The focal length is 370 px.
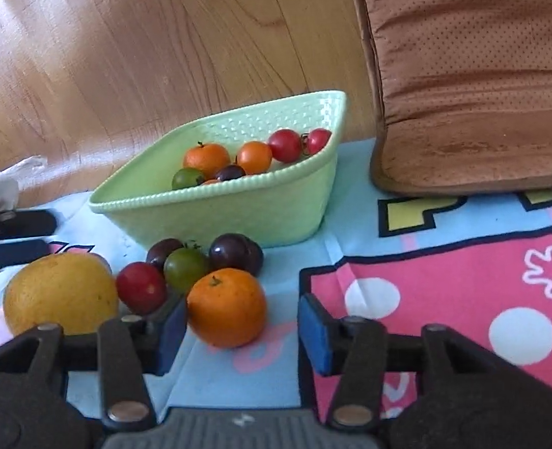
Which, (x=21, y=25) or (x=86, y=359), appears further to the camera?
(x=21, y=25)

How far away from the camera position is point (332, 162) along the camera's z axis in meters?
0.210

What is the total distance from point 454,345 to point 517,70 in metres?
0.304

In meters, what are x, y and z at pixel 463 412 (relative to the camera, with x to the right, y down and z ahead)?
(0.033, 0.032, 0.053)

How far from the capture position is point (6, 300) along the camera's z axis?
15.1 cm

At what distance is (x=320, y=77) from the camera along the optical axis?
0.350 m

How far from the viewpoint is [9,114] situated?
0.456 meters

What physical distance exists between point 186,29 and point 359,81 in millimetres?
180

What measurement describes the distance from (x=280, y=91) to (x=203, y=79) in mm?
83

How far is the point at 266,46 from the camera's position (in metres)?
0.340

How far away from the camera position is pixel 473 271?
158 millimetres

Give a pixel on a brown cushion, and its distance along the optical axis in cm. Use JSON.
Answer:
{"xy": [504, 38], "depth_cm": 26.1}

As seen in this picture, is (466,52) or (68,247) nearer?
(466,52)

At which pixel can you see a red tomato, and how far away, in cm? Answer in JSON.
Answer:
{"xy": [142, 286], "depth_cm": 19.2}

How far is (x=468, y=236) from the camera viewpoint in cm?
17.7

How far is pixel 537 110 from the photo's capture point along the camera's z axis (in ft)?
0.817

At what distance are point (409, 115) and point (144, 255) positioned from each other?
24.8 cm

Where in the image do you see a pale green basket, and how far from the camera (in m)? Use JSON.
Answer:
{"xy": [218, 216], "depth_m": 0.204}

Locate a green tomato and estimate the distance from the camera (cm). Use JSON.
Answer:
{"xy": [186, 268], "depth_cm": 19.7}

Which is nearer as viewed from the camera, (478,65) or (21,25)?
(478,65)

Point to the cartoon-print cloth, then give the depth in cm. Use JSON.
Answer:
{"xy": [478, 293], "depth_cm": 14.7}

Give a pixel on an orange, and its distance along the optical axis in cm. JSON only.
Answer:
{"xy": [226, 307], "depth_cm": 15.4}

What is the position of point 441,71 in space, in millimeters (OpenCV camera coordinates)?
(148, -131, 292)
